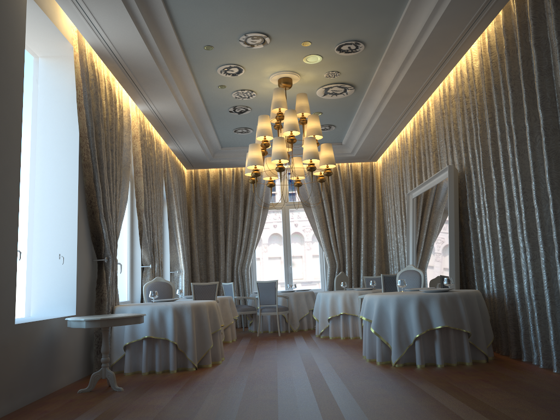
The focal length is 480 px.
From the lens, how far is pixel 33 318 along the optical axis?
536cm

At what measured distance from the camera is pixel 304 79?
7.96 meters

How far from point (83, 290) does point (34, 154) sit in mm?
1812

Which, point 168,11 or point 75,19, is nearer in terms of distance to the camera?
point 75,19

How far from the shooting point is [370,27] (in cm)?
640

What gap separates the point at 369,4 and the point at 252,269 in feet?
26.6

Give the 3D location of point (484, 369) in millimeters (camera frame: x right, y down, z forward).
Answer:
(2227, 1738, 5289)

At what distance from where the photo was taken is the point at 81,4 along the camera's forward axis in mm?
5173

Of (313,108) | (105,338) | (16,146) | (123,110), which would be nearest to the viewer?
(16,146)

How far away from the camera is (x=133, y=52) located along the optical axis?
6.25 meters

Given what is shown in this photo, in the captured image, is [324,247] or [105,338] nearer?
[105,338]

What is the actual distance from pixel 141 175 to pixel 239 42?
302 centimetres

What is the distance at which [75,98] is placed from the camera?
6184 millimetres

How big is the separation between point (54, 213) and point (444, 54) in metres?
5.55

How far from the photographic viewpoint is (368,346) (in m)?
6.19

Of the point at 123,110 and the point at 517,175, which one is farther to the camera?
the point at 123,110

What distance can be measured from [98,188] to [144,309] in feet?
5.42

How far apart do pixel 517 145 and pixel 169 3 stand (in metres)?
4.35

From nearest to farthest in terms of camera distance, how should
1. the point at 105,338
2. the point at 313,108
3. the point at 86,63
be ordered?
the point at 105,338 → the point at 86,63 → the point at 313,108

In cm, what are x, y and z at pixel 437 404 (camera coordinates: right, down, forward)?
(127, 157, 391)

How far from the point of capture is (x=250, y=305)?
10741 mm

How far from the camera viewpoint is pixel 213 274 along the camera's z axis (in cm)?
1209

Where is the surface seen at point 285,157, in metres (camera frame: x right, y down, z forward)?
(0.08, -0.75, 6.95)
